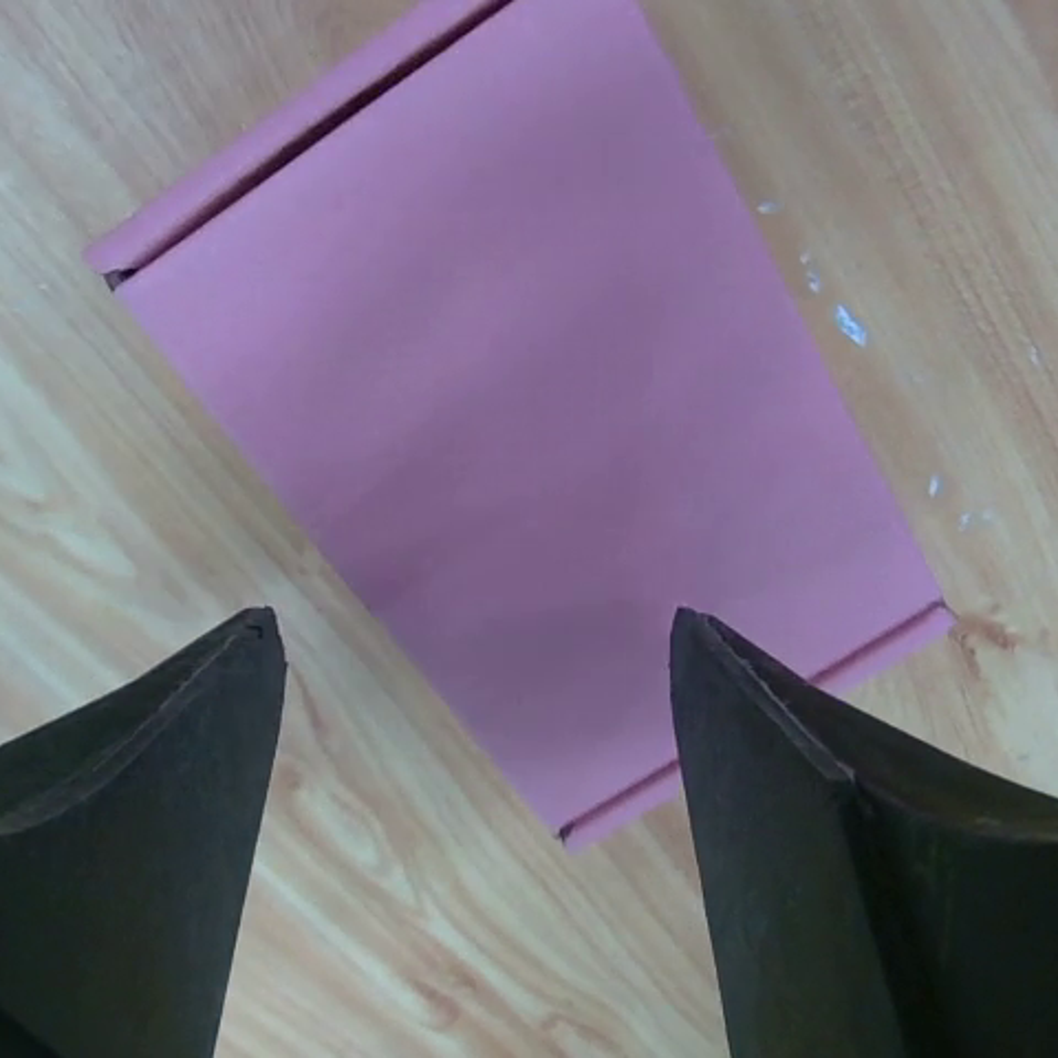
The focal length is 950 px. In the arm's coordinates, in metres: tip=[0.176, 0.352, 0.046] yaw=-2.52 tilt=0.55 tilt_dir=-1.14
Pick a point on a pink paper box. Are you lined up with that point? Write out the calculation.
Pink paper box: at (455, 292)
Spot straight below the gripper: (436, 630)
Error right in the image ≈ 0.004 m
Error up in the image ≈ 0.054 m
Image right, in the arm's axes = (cos(yaw), sin(yaw)) = (cos(-2.52), sin(-2.52)) = (-0.813, -0.582)
Image up, in the arm's axes = (-sin(yaw), cos(yaw)) = (0.582, -0.813)
Move = error right * image right + error up * image up = 0.004 * (-0.813, -0.582) + 0.054 * (0.582, -0.813) = (0.028, -0.046) m
Goal = tip + move = (0.176, 0.352) + (0.028, -0.046) = (0.204, 0.306) m
Length of the move = sqrt(0.028^2 + (-0.046)^2) = 0.054 m
Lined up (within 0.02 m)? 0.054 >= 0.02, so no
